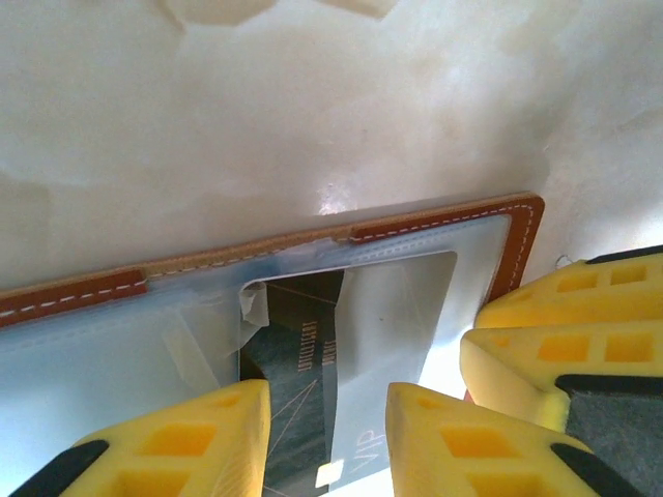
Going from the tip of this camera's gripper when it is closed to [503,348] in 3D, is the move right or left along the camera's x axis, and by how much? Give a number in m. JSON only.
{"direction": "right", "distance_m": 0.042}

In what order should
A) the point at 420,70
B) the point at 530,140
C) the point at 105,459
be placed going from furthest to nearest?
the point at 530,140
the point at 420,70
the point at 105,459

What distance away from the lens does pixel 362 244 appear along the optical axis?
0.301 feet

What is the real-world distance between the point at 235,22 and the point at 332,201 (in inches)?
1.50

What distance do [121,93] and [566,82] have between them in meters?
0.097

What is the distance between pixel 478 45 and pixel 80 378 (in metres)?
0.105

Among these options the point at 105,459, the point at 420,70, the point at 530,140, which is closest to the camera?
the point at 105,459

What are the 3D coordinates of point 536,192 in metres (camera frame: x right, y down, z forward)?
(0.058, -0.017, 0.112)

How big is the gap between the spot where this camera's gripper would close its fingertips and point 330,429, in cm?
3.3

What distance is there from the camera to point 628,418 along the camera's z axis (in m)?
0.069

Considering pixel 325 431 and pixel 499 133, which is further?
pixel 325 431

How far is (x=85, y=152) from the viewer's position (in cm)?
6.5

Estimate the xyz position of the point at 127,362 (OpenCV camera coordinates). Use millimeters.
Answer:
(-41, 23, 84)

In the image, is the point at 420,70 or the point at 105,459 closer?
the point at 105,459

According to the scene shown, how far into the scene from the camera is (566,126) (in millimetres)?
103

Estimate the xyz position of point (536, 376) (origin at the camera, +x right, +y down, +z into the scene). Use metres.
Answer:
(0.043, 0.025, 0.082)

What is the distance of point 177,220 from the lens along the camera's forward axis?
0.252ft

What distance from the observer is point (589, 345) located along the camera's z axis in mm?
85

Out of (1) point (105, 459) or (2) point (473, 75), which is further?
(2) point (473, 75)

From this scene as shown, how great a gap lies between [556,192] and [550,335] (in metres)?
0.045

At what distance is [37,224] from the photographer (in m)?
0.068

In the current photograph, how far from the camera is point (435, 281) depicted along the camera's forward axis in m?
0.106

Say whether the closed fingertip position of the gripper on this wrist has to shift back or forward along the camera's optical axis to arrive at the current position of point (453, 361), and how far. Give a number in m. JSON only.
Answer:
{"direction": "forward", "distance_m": 0.040}

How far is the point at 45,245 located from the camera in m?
0.070

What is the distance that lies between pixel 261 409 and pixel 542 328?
0.068 meters

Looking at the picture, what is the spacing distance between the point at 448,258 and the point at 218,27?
0.241 feet

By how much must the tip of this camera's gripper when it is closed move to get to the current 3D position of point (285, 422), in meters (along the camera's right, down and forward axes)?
(-0.011, 0.012, 0.016)
